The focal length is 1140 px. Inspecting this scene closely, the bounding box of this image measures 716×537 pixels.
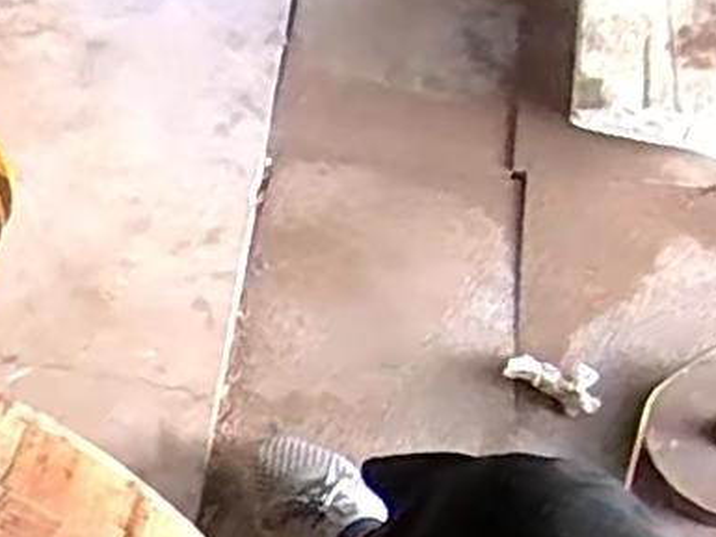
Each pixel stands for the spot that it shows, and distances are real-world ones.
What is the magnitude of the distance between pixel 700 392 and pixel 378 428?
31.5cm

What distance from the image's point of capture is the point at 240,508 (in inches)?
42.57

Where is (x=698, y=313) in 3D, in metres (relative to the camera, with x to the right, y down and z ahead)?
(0.356, 0.047, 1.208)

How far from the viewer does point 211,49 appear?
4.938 ft

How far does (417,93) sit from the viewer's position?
4.593 ft

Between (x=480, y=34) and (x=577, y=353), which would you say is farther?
(x=480, y=34)

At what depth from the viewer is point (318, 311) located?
3.971 ft

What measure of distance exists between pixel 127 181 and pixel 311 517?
51.7 centimetres

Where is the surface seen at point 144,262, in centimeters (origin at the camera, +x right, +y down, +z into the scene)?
(-23.7, -0.6, 125.1)

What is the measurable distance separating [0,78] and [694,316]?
88.0cm

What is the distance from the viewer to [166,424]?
3.655ft

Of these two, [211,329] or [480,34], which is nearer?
[211,329]

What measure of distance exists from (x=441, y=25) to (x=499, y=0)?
104 mm

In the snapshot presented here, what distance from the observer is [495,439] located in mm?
1132

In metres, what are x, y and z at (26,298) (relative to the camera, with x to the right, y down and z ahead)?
(-0.354, 0.032, 1.198)

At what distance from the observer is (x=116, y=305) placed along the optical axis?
3.969 feet

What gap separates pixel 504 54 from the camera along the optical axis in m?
1.44

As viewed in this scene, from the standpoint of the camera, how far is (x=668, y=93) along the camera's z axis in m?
1.30

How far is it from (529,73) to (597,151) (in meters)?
0.15

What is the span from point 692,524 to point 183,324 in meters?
0.54
